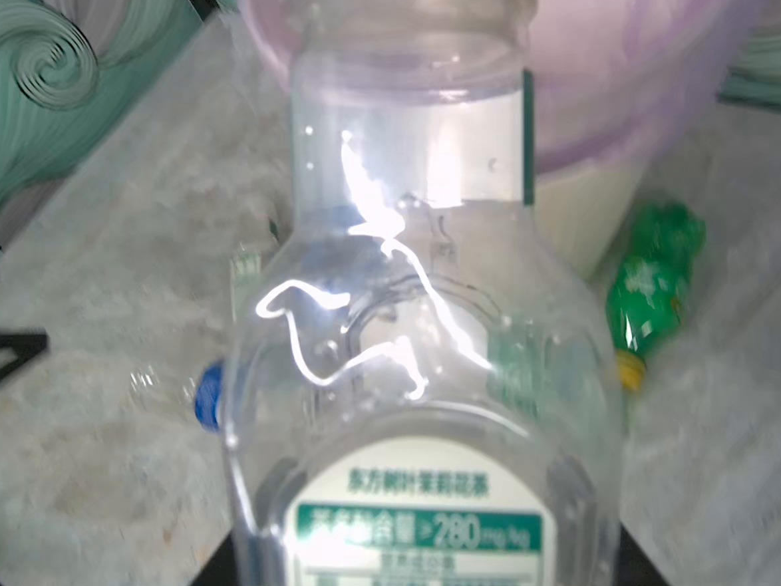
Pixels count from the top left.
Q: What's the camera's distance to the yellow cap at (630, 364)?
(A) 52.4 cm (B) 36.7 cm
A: B
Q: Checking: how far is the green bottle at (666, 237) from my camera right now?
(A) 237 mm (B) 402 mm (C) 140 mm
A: B
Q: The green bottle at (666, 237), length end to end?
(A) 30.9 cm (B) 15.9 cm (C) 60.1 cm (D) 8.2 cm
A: B
